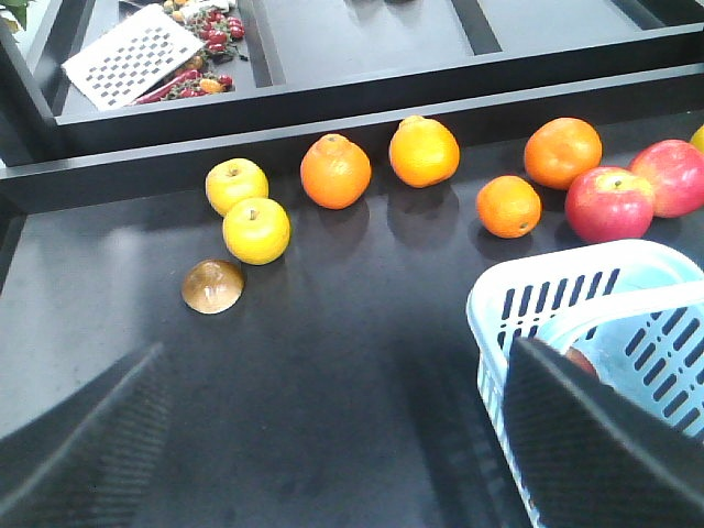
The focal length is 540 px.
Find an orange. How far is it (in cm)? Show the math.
Location: (424, 149)
Endpoints: (398, 128), (448, 178)
Span in pixels = sqrt((448 - 398)^2 + (178 - 128)^2) = 71 px
Real span: about 9.2 cm
Distance from the camera = focal length * real span / span in pixels = 540 * 9.2 / 71 = 70.0 cm
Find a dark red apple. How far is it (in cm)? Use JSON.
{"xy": [609, 204], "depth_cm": 60.7}
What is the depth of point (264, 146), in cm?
74.3
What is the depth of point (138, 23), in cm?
100.9
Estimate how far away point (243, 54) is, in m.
1.018
